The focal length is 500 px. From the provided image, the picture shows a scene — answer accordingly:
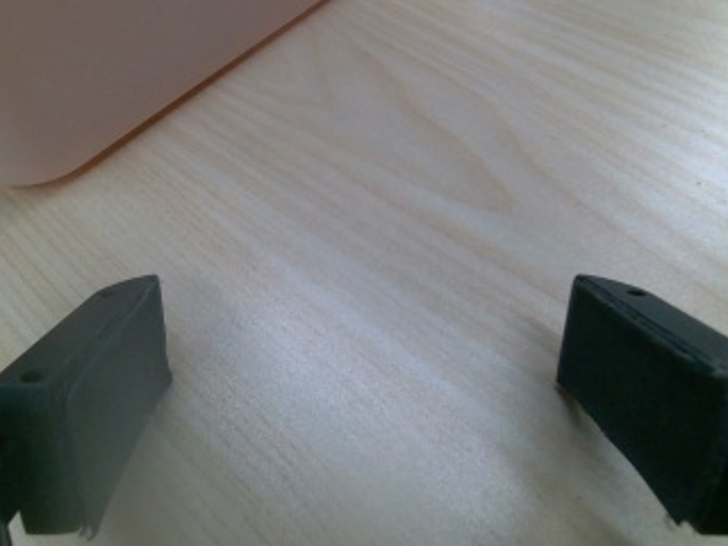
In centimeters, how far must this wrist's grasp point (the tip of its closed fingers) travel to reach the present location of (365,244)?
1.5

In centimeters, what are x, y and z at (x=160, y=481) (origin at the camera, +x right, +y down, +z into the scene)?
(-3.9, 4.0, 9.1)

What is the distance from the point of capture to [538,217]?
0.127m

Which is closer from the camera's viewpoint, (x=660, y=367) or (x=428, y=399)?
(x=660, y=367)

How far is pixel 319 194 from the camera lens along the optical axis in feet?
0.412

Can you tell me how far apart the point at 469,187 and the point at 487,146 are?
0.016 m

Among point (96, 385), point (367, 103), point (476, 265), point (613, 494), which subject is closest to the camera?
point (96, 385)

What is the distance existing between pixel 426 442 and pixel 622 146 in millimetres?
98

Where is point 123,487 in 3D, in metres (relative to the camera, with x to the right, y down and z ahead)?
(-0.045, 0.041, 0.089)

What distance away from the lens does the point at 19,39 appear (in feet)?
0.304

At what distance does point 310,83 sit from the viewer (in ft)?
0.475

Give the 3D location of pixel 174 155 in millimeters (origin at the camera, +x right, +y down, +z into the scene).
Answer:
(-51, -32, 129)

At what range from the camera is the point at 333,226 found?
0.121 m

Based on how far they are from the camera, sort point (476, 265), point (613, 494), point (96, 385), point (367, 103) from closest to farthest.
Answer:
point (96, 385), point (613, 494), point (476, 265), point (367, 103)

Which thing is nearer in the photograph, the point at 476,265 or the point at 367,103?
the point at 476,265

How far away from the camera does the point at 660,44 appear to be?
0.162 metres

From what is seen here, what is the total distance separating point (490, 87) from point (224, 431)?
0.119m

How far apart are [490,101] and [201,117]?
3.25 inches

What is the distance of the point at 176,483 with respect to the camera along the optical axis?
3.57 inches

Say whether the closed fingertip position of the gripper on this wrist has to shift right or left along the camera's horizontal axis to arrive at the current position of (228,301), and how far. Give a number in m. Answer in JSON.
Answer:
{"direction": "left", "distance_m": 0.029}

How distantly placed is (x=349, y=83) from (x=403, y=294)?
0.070 meters

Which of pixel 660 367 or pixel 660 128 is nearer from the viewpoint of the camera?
pixel 660 367

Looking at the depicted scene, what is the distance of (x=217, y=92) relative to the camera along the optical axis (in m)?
0.141

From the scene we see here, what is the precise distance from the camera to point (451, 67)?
152mm

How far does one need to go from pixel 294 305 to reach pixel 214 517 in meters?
0.045

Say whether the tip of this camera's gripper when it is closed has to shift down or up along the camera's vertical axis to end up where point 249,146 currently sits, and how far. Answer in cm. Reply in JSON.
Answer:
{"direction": "up", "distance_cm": 4.1}

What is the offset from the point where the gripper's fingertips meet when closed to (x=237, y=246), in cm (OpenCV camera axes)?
(-2.9, -1.3, 0.4)
